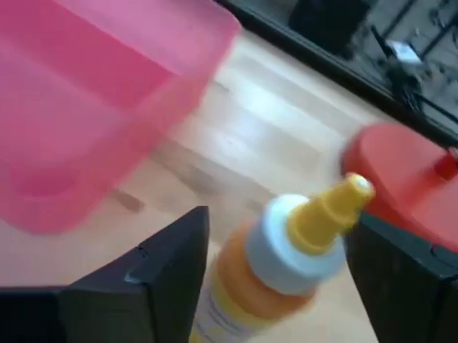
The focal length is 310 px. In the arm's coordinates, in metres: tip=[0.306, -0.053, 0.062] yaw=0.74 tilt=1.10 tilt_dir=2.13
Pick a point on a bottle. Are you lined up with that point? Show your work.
Bottle: pixel (273, 257)
Where the gripper would land, going straight down: (282, 225)
Offset right in the image ~ -0.009 m
Offset up in the image ~ -0.017 m
Image right, in the arm's axes = (cos(yaw), sin(yaw)) = (cos(0.74), sin(0.74)) = (0.738, 0.674)
Image up, in the arm's axes = (-sin(yaw), cos(yaw)) = (-0.674, 0.738)
Move = offset right * image right + offset up * image up = -0.009 * (0.738, 0.674) + (-0.017) * (-0.674, 0.738) = (0.005, -0.019) m
Goal = tip + move = (0.306, -0.053) + (0.005, -0.019) = (0.311, -0.072) m
Distance to move = sqrt(0.005**2 + (-0.019)**2) = 0.01965 m
Lined up (within 0.02 m)? 0.01965 < 0.02, so yes
